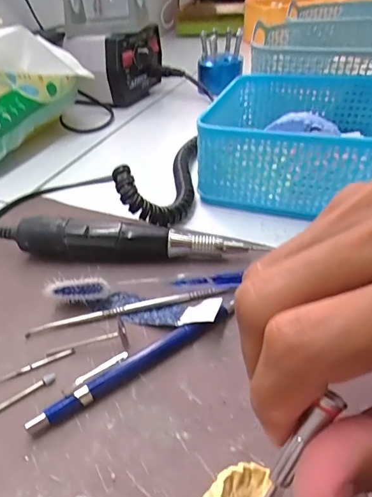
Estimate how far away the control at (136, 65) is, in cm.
52.0
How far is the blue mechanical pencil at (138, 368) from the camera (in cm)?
20.5
